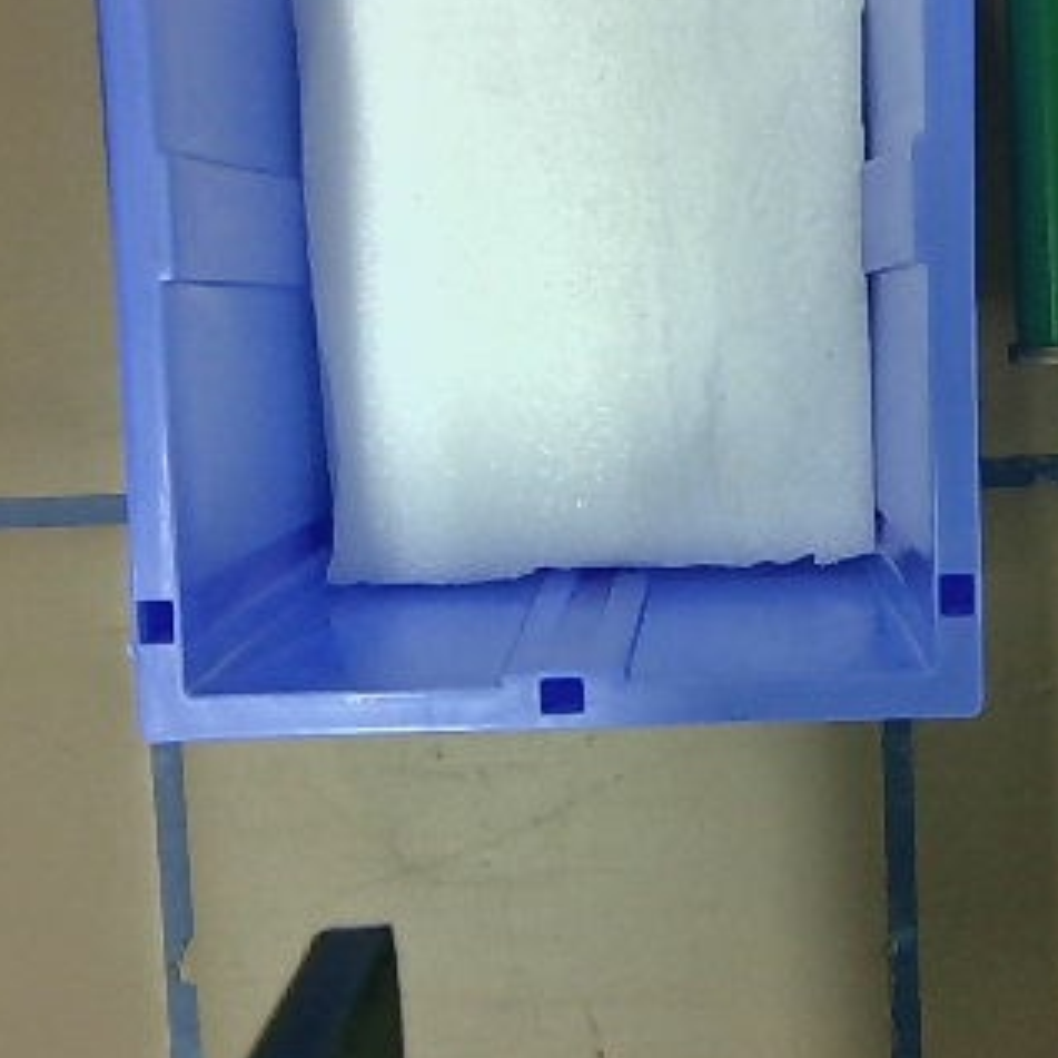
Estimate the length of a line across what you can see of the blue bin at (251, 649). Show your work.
Actual span ≈ 20.2 cm
Edges: (111, 170), (969, 162)
Span in pixels = √((969 − 111)² + (170 − 162)²) = 858 px
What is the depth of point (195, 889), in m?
0.514
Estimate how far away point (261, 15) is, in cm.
43.9
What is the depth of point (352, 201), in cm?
46.4
